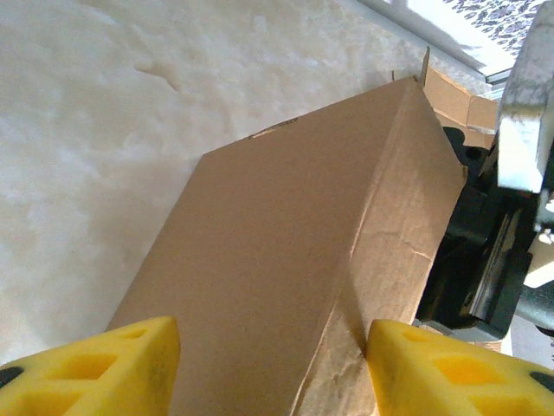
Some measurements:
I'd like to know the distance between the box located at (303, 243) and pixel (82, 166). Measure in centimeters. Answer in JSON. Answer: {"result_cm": 14.3}
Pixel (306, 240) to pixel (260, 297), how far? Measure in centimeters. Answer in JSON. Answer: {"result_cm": 2.3}
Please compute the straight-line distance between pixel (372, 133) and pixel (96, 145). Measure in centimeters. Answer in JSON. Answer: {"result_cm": 15.5}
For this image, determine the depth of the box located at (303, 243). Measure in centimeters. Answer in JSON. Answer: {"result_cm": 10.2}
